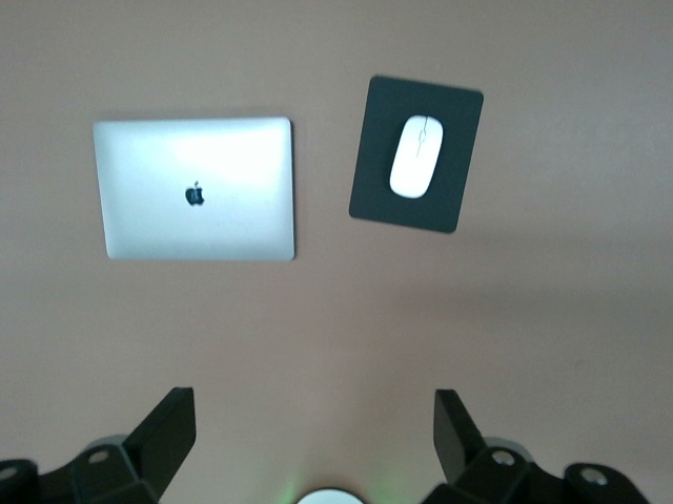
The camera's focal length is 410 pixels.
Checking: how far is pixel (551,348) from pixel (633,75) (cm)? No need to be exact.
approx. 41 cm
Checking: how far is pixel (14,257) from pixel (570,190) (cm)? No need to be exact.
approx. 89 cm
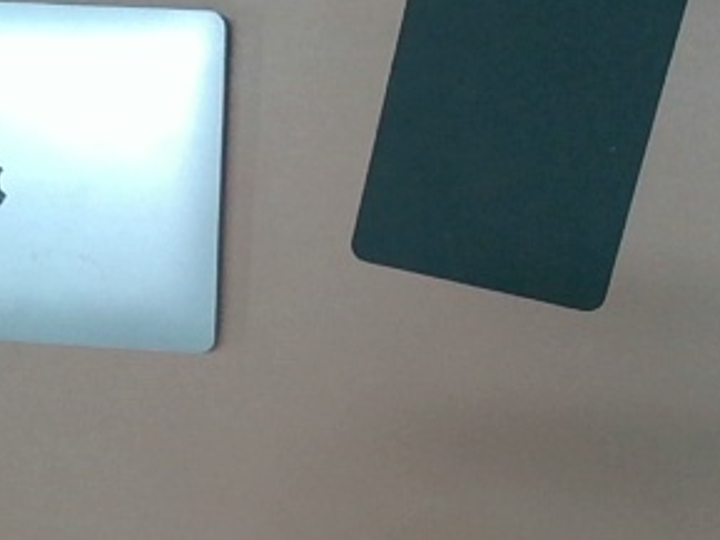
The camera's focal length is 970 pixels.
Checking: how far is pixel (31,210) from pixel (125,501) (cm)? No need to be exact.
approx. 20 cm
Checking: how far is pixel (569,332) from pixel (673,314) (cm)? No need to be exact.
approx. 7 cm
